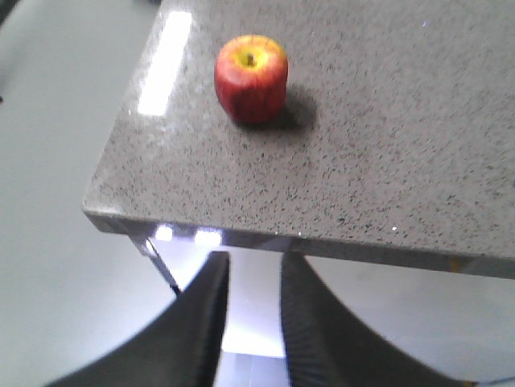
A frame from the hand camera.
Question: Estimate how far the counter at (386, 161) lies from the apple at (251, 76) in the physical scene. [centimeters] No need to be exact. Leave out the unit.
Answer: 14

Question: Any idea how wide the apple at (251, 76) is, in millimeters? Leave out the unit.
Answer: 61

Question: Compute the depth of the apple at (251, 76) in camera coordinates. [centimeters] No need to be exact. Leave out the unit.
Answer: 32

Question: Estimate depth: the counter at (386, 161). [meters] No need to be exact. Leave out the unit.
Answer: 0.35

